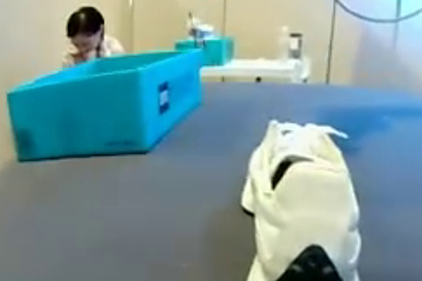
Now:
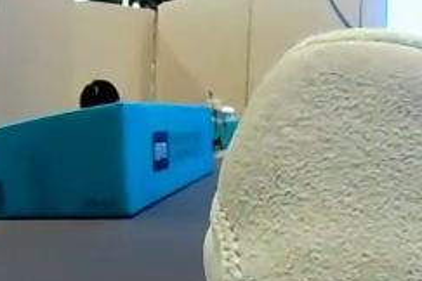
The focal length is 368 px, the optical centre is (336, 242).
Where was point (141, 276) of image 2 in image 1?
[171, 200]
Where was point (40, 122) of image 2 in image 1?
[67, 83]
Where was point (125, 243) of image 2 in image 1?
[151, 176]
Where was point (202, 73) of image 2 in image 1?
out of view
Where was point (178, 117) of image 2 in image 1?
[174, 66]
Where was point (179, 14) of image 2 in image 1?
out of view
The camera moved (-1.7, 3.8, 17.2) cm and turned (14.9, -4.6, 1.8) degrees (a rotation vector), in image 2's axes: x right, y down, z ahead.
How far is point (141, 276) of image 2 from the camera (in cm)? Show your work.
Match in image 1: (171, 200)
Lens distortion: too large to triangulate
Depth by eye ≈ 24.9 cm
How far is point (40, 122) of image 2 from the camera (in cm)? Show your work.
Match in image 1: (67, 83)
Lens distortion: too large to triangulate
Depth by eye ≈ 34.4 cm
